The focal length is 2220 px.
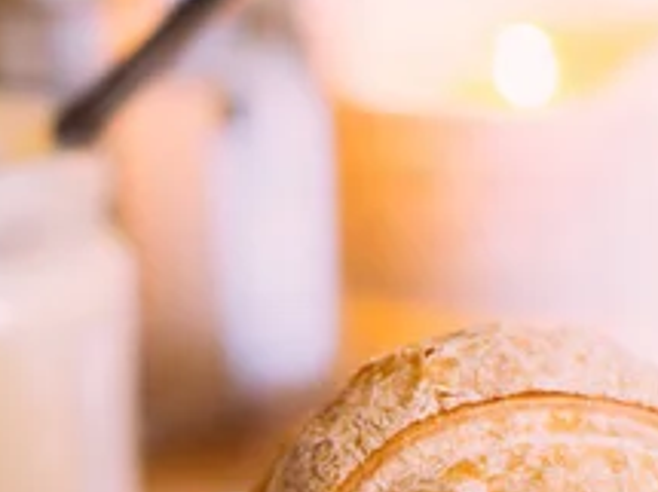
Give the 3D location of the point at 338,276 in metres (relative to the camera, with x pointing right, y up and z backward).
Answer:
(0.00, -0.01, -0.88)

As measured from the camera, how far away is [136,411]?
0.87 meters

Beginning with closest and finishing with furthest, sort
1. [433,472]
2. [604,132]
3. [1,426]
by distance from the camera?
1. [433,472]
2. [1,426]
3. [604,132]

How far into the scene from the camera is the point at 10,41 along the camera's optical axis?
2.75 feet

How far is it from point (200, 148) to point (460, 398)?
369 mm

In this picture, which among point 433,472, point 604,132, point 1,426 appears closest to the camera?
point 433,472

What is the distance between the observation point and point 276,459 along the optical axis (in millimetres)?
560

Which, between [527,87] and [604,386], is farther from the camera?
[527,87]

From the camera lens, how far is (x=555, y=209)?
0.81m

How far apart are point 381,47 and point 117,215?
123 millimetres

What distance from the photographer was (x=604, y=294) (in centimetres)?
82

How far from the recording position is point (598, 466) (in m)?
0.49

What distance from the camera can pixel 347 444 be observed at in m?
0.51

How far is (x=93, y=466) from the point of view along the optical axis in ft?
2.34

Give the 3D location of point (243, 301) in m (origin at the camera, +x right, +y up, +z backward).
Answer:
(-0.03, -0.02, -0.89)

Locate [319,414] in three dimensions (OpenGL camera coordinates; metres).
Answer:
(0.00, -0.04, -0.53)

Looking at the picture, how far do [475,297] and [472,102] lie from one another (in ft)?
0.25

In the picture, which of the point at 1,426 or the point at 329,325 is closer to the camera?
the point at 1,426

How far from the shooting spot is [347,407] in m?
0.52

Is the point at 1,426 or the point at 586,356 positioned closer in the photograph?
the point at 586,356

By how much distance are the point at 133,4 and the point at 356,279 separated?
0.13m

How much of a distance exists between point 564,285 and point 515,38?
0.10m

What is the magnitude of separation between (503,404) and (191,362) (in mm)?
389
